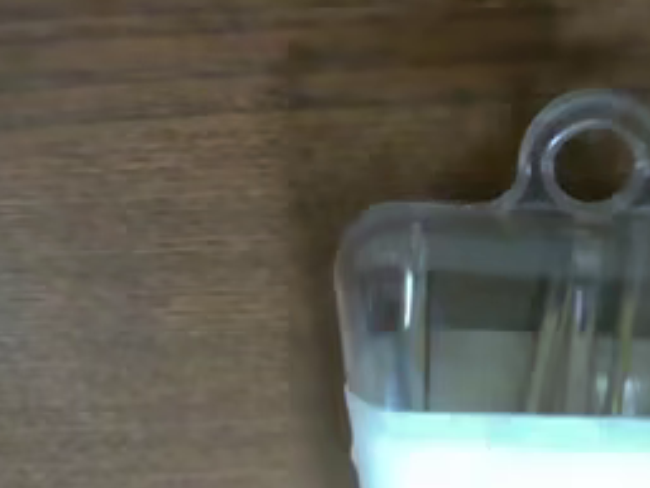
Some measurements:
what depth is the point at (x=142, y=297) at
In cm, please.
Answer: I'd estimate 15.2 cm.
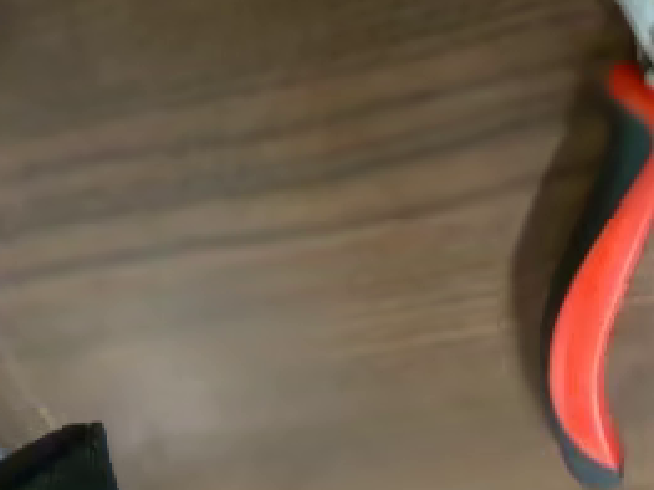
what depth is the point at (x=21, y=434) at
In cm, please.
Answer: I'd estimate 20.1 cm.
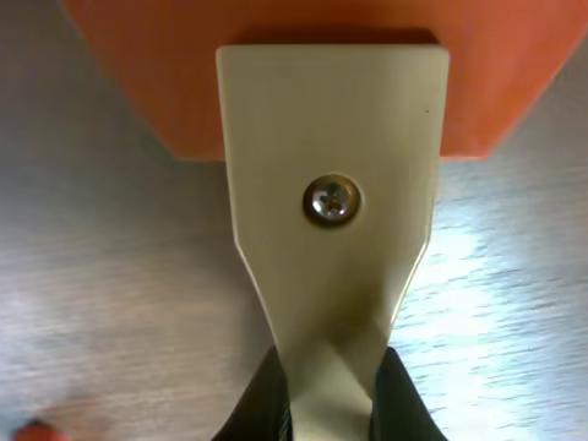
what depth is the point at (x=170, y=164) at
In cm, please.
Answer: I'd estimate 9.5 cm.
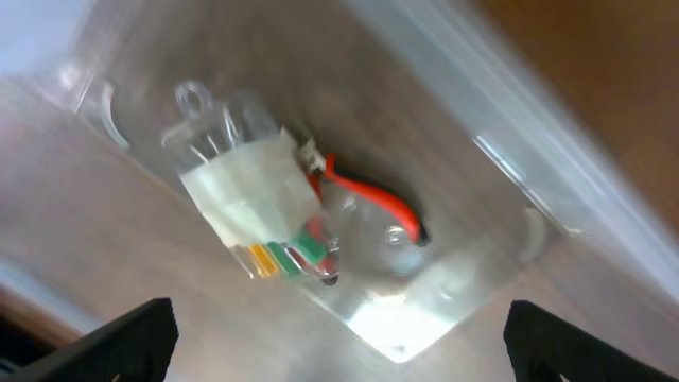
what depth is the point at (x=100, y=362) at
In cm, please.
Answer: I'd estimate 6.6 cm.
